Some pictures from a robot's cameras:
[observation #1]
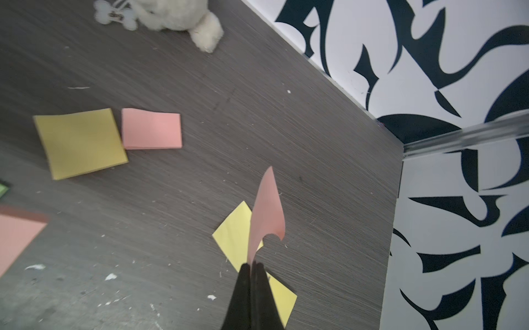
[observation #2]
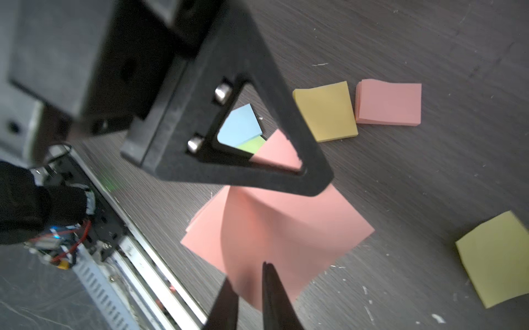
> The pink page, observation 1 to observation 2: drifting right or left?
right
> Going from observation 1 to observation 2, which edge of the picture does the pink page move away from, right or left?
left
